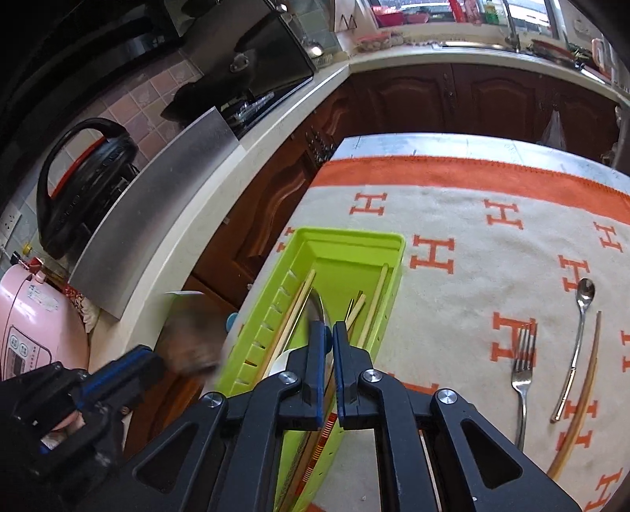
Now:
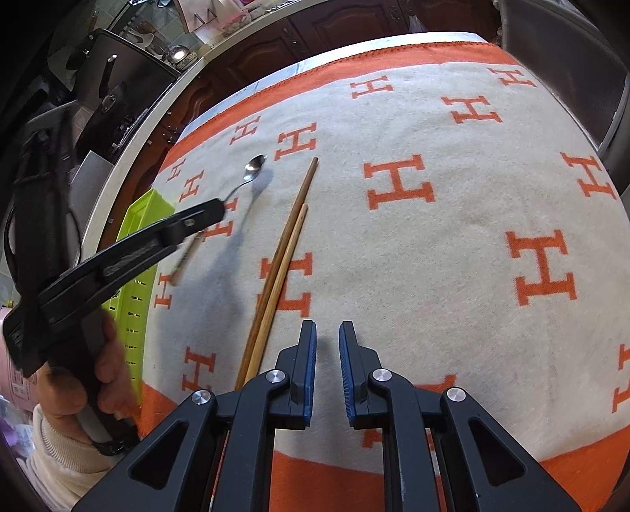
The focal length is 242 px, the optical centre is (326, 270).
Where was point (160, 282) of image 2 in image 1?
hidden
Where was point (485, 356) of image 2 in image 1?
out of view
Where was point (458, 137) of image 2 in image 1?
out of view
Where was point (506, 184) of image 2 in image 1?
out of view
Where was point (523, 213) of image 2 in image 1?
out of view
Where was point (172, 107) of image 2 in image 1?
[318, 108]
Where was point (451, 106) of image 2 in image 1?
out of view
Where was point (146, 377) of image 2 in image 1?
[328, 504]
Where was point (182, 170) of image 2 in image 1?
[390, 210]
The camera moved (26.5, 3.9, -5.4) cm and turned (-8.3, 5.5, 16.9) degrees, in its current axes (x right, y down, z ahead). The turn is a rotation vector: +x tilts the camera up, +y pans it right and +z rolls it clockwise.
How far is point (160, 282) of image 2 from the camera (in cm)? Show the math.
Match in image 1: hidden, so can't triangulate
Depth by eye ≈ 24.9 cm
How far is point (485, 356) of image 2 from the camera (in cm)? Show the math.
Match in image 1: out of view, so can't triangulate
Depth by eye ≈ 10.2 cm
